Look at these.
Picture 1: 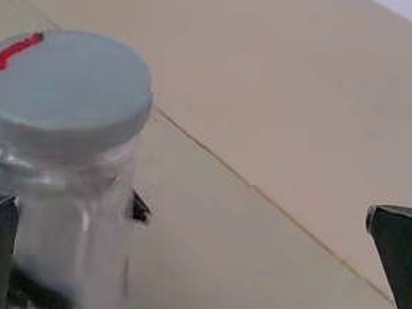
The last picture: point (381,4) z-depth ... 75.0 cm.
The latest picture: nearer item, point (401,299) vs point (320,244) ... Point (401,299).
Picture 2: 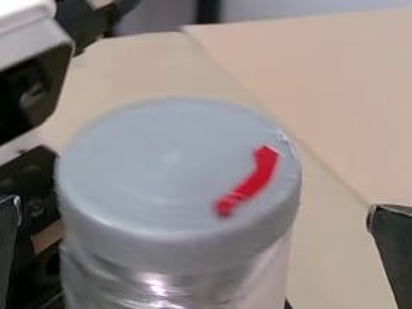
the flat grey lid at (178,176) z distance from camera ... 10.8 cm.
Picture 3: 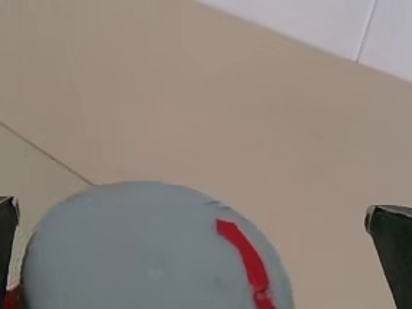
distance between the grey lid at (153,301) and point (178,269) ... 0.6 cm.
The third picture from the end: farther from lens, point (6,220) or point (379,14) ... Point (379,14).
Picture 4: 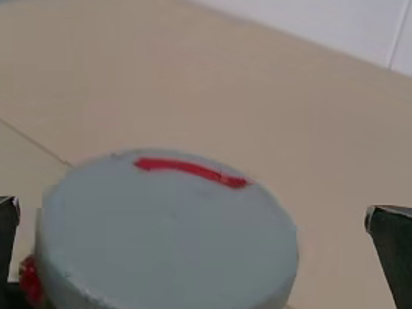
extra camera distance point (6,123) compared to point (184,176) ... 33.2 cm.
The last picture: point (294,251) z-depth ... 9.1 cm.
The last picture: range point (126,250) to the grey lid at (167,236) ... 0.7 cm.
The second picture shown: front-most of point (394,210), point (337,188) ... Point (394,210).
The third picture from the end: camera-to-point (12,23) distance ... 13.9 cm.
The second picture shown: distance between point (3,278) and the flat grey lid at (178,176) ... 3.7 cm.
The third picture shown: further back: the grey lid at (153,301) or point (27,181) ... Point (27,181).
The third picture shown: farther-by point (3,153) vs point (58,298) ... 30.0 cm.
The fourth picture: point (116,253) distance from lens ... 8.0 cm.
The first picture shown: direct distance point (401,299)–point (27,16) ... 46.9 cm.
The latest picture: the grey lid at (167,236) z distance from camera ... 8.5 cm.
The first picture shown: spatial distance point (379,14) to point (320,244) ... 45.5 cm.
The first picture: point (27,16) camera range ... 49.8 cm.
